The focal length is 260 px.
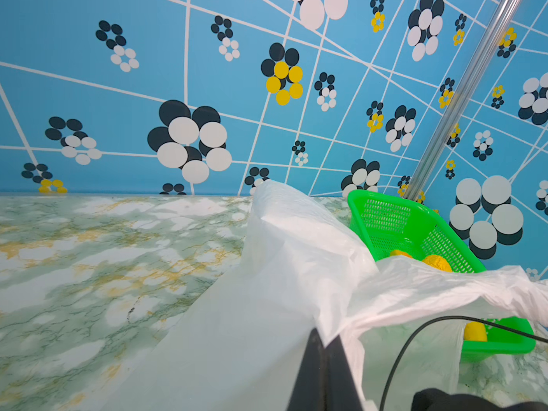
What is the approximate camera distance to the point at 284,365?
0.320 ft

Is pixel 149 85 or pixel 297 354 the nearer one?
pixel 297 354

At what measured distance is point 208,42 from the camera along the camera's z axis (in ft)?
1.63

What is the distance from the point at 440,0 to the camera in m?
0.55

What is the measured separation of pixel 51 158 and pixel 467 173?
99.4 centimetres

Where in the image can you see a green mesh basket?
[389, 217]

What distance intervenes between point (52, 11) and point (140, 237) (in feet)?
1.09

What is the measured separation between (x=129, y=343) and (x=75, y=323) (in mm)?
69

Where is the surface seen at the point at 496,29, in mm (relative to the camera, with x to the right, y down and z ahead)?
(612, -455, 597)

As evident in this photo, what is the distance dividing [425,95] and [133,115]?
0.73 meters

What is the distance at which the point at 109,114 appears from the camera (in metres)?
0.53

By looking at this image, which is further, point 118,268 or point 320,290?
point 118,268

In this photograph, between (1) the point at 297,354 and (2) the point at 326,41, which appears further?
(2) the point at 326,41

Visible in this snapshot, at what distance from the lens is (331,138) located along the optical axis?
68.1 centimetres

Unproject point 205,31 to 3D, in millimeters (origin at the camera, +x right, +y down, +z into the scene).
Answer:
(-116, -293, 486)

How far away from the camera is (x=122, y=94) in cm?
51.2

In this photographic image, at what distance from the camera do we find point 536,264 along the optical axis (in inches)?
21.78

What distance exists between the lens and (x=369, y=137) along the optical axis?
713mm
